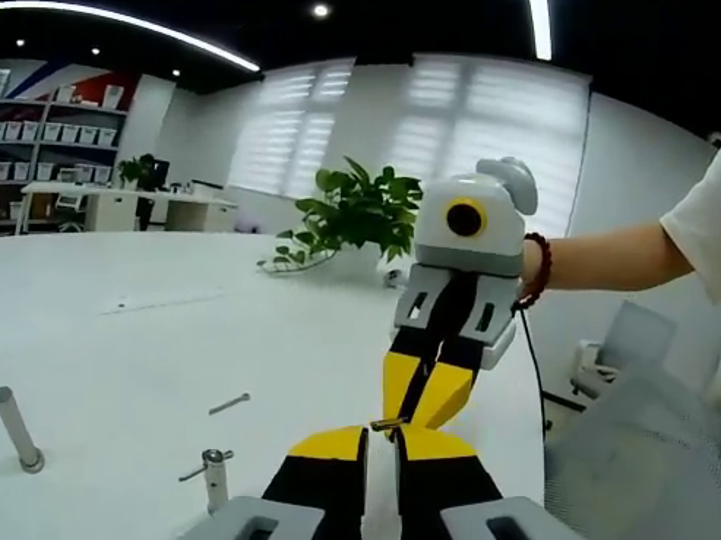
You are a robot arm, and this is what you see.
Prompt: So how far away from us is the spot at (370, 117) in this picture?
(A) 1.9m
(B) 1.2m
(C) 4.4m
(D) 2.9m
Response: (D)

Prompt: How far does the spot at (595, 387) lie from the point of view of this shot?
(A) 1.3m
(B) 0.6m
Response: (A)

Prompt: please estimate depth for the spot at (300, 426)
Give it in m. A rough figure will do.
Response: 0.3m

